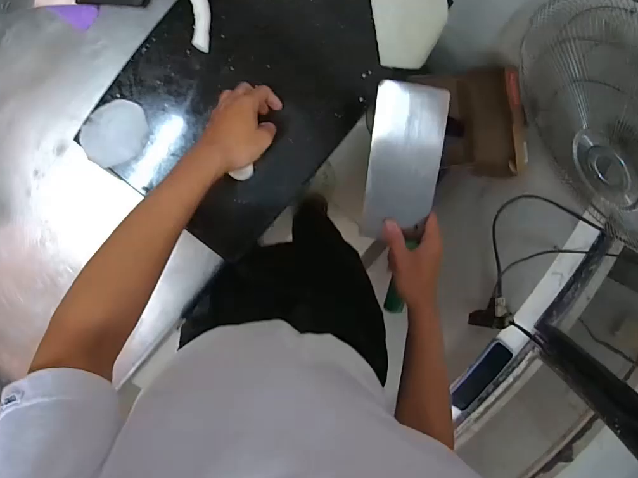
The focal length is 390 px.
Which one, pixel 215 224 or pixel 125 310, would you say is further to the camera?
pixel 215 224

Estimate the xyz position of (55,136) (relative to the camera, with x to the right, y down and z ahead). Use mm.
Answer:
(-397, -158, 482)

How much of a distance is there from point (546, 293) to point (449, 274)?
348 millimetres

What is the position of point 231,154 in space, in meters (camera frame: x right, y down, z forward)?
(-0.093, -0.092, 0.407)

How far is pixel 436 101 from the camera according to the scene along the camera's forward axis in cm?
44.0

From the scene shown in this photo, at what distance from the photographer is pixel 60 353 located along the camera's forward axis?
0.243 meters

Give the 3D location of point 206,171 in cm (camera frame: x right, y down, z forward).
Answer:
(-11.3, -6.9, 38.0)

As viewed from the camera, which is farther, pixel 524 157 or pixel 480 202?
pixel 480 202

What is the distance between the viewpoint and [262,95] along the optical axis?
1.504ft

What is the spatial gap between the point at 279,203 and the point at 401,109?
0.216 meters

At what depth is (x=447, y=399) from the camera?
473 millimetres

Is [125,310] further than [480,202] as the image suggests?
No

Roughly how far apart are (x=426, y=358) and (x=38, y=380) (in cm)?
43.2

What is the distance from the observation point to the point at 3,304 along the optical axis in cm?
54.0

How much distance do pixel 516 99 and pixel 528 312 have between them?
1.683 feet

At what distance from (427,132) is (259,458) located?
1.293ft

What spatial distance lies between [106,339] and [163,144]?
0.316 m

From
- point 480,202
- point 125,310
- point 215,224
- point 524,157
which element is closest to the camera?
point 125,310

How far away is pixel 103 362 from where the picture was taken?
0.281 m

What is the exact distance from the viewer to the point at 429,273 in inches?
19.40

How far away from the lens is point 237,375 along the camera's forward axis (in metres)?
0.283

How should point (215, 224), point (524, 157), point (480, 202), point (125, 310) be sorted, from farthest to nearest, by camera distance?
point (480, 202) → point (524, 157) → point (215, 224) → point (125, 310)

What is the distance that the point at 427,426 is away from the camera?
454 millimetres
